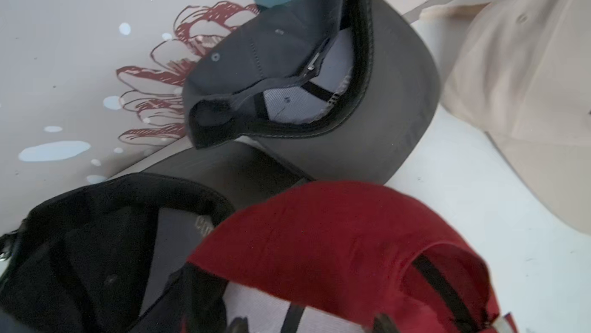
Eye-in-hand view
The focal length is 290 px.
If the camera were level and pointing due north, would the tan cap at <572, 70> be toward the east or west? East
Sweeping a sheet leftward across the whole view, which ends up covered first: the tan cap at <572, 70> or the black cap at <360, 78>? The tan cap
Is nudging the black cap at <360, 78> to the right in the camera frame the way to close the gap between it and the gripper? No
